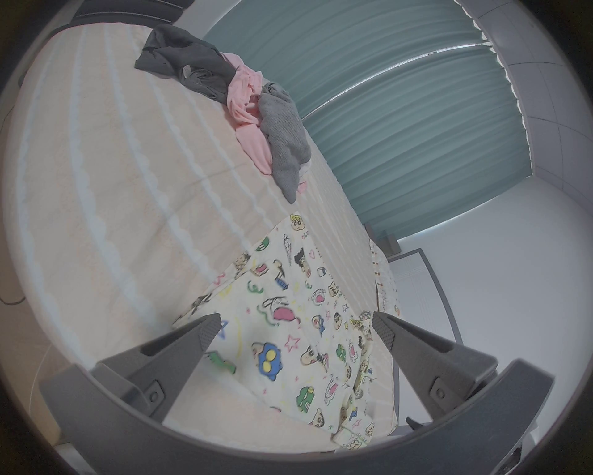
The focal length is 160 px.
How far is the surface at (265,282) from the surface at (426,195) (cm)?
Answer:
approximately 187.1 cm
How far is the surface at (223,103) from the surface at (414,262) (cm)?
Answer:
approximately 176.3 cm
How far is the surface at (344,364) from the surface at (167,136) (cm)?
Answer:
approximately 55.9 cm
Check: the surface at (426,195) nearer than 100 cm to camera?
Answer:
no
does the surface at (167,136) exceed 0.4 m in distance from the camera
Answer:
no
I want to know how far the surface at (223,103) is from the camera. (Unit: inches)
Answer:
approximately 12.7 in
